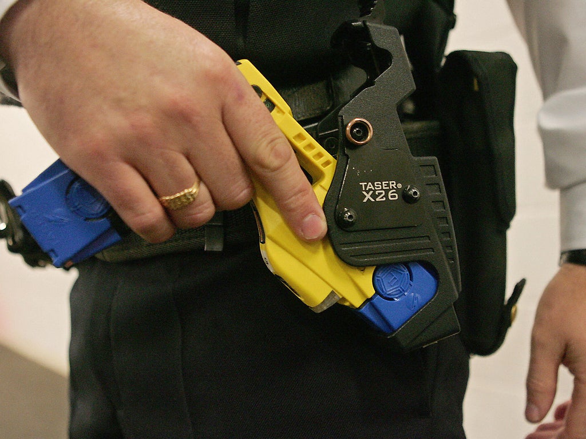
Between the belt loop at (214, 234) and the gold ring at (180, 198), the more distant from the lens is the belt loop.
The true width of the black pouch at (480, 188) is 0.050 m.
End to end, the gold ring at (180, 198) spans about 0.020 m.
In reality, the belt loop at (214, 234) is 0.011 m wide.
